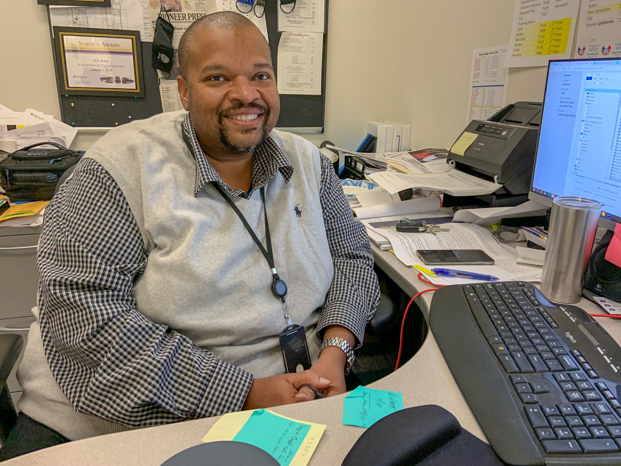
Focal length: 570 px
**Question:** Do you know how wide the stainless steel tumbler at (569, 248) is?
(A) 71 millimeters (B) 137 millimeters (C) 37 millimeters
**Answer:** A

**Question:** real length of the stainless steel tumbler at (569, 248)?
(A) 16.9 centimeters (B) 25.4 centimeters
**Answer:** A

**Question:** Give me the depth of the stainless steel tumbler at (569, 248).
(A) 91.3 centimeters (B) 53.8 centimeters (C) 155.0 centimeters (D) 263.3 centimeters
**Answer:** A

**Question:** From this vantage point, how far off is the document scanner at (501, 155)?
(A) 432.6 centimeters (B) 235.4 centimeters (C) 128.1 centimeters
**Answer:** C

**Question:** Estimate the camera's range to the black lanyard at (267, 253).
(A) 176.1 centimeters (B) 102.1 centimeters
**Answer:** B

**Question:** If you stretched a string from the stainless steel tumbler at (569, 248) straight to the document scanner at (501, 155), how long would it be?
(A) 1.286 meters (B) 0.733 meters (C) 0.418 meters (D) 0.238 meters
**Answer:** C

